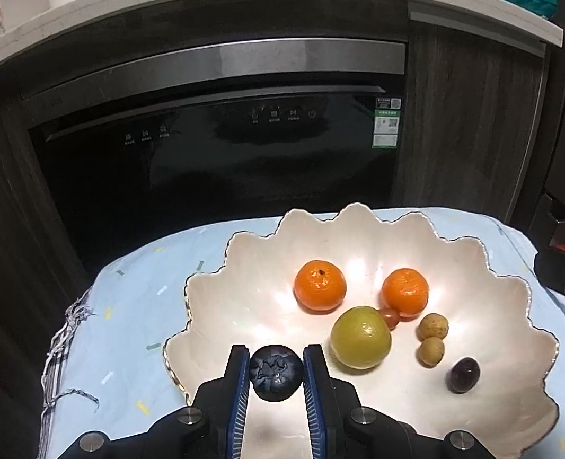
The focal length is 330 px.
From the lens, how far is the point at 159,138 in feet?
1.45

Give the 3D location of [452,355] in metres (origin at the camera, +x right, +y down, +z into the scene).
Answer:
(0.148, 0.103, 0.235)

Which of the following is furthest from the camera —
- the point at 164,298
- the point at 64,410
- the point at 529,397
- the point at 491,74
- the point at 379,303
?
the point at 491,74

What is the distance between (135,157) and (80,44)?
0.20 meters

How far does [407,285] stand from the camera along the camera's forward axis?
26.2cm

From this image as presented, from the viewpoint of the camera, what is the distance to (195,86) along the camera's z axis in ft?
1.34

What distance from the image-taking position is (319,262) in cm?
28.4

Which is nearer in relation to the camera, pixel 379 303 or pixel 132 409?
pixel 132 409

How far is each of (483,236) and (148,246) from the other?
1.413 ft

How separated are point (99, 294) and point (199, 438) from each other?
0.31 meters

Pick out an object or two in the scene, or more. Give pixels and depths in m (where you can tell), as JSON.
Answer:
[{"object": "black built-in dishwasher", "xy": [221, 150], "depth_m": 0.470}, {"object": "dark blue round blueberry", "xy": [277, 372], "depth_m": 0.108}, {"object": "small red tomato", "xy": [391, 317]}, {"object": "light blue patterned cloth", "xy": [121, 330], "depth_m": 0.275}, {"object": "scalloped white ceramic bowl", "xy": [481, 272], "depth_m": 0.254}, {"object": "dark purple grape", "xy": [464, 375], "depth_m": 0.200}]

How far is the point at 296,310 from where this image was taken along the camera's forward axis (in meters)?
0.28

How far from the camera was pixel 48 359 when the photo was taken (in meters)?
0.24

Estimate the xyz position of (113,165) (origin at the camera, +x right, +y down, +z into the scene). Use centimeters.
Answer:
(-26.0, -10.6, 45.0)

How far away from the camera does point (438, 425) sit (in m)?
0.19

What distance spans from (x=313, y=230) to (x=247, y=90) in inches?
9.57

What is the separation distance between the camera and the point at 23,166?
40.2cm

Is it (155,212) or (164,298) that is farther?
(155,212)
